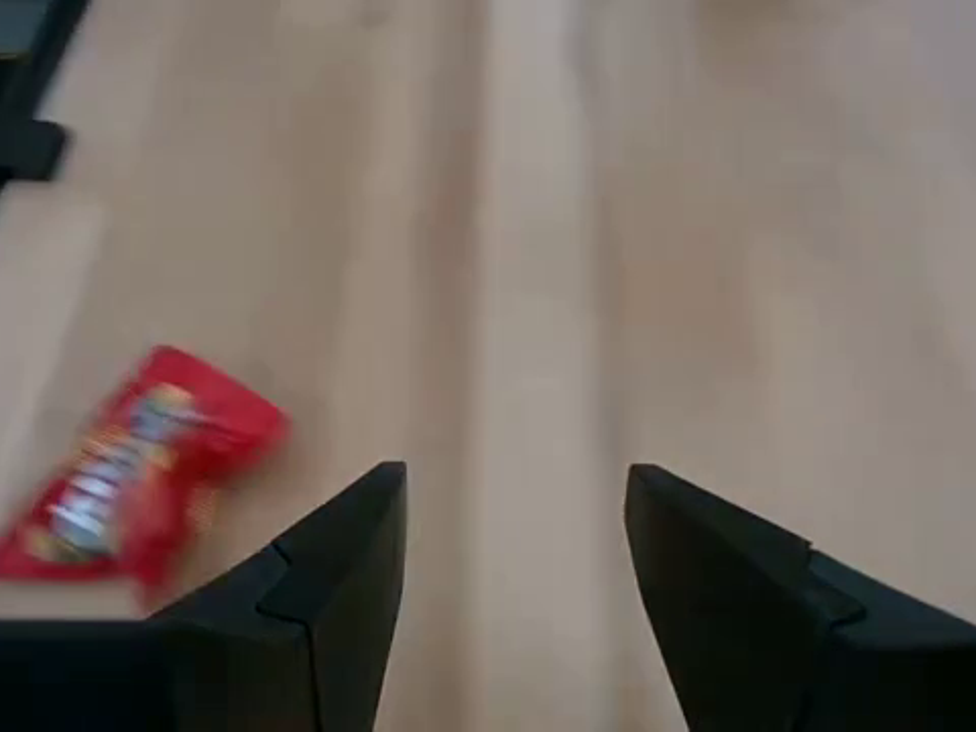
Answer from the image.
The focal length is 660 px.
Measured against the claw, the red candy packet at (186, 425) lies left.
